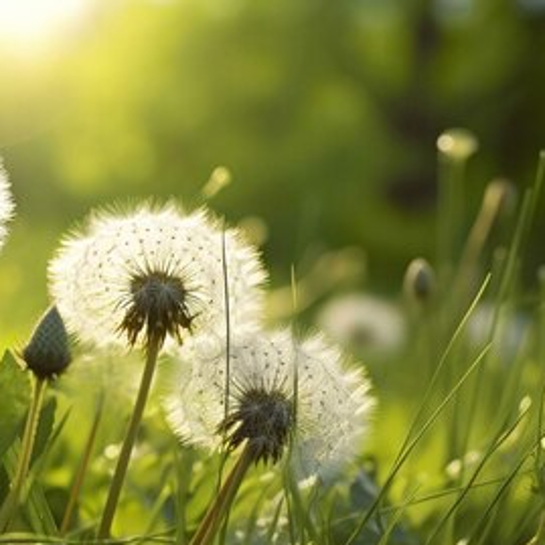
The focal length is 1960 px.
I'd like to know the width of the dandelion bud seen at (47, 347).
approx. 0.9 cm

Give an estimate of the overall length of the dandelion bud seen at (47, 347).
approx. 1.5 cm

